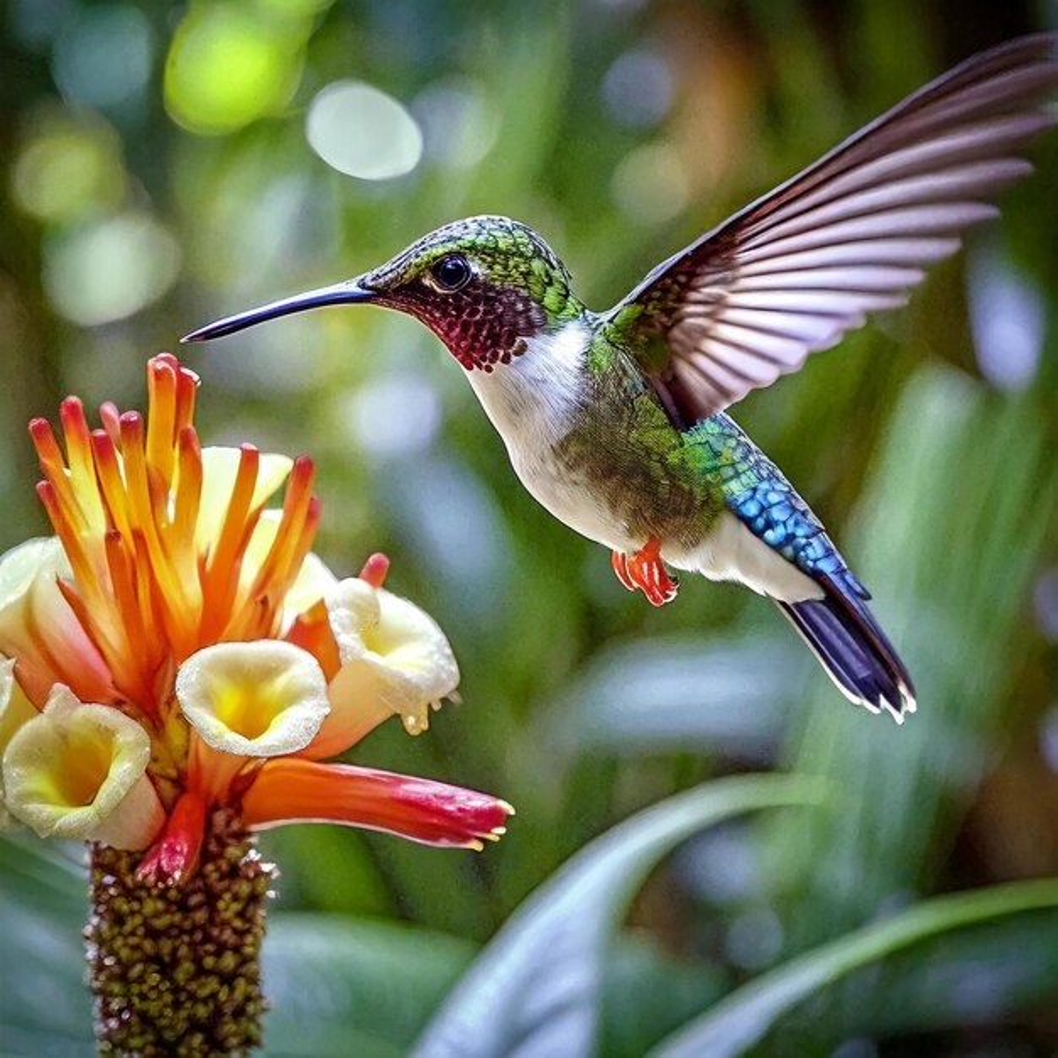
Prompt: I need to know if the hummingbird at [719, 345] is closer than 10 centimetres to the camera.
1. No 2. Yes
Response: 1. No

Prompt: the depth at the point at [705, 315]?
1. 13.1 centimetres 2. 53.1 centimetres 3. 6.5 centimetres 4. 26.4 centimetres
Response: 4. 26.4 centimetres

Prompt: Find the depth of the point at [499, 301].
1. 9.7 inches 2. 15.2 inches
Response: 1. 9.7 inches

